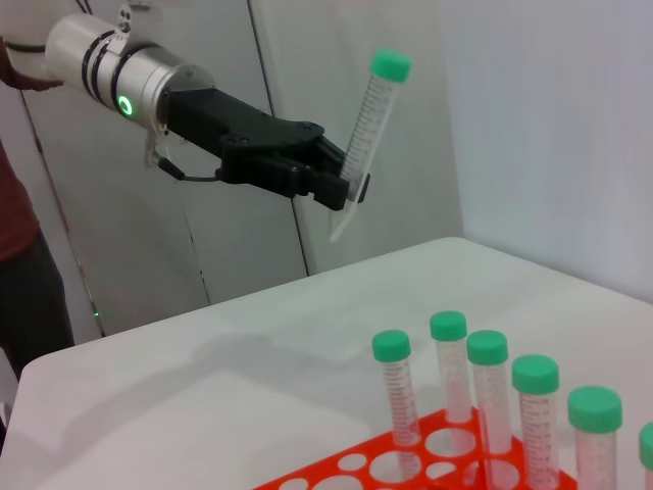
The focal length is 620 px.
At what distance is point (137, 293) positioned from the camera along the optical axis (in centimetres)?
228.5

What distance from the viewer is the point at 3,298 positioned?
1.239 metres

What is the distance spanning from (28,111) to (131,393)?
1.705 meters

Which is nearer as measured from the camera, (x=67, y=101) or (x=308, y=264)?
(x=67, y=101)

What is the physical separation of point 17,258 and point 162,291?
1101 mm

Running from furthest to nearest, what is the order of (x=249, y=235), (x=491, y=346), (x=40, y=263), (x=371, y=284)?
(x=249, y=235) → (x=40, y=263) → (x=371, y=284) → (x=491, y=346)

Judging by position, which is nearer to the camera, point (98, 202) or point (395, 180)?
point (395, 180)

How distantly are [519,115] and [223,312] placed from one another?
43.3cm

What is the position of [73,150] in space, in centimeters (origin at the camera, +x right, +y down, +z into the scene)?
(-86.4, -32.2, 207.4)

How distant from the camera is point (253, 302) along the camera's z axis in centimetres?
79.5

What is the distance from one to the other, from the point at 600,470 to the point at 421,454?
0.109m

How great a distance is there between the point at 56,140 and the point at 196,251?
60.8cm

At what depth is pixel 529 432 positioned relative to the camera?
0.305 meters

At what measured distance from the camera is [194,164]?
7.468ft

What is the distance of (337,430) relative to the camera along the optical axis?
494mm

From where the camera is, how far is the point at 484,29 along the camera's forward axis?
2.485ft

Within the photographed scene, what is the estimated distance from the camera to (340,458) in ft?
1.189

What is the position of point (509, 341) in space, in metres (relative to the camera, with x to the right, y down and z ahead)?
(0.168, 0.090, 0.591)

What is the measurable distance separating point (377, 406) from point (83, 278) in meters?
1.908

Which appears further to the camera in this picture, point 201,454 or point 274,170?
point 201,454

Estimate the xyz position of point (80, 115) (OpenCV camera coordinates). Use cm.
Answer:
(-83.7, -43.4, 205.9)

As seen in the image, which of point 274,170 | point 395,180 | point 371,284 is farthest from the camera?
point 395,180

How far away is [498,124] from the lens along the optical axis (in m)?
0.777
